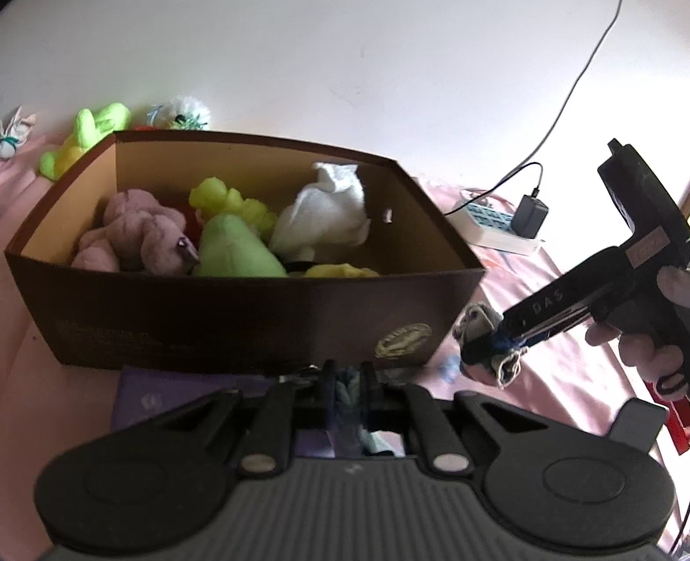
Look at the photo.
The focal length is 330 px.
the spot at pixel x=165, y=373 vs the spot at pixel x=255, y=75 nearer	The spot at pixel x=165, y=373.
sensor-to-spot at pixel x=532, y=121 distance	582 mm.
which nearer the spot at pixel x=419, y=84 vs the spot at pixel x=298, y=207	The spot at pixel x=298, y=207.
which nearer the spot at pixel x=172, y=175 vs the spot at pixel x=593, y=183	The spot at pixel x=172, y=175.
